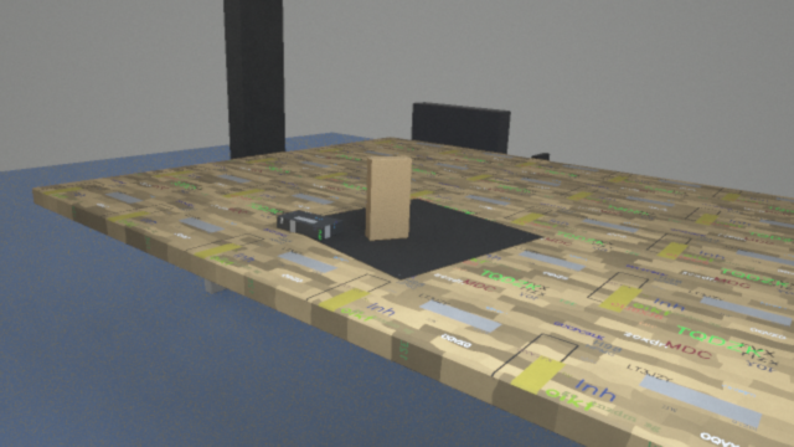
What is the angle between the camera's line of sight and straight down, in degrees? 73
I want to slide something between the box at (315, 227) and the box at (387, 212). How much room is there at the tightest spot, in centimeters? 3.5
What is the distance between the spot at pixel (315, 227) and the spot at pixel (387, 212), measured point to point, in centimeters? 9.9
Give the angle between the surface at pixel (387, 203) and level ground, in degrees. 90
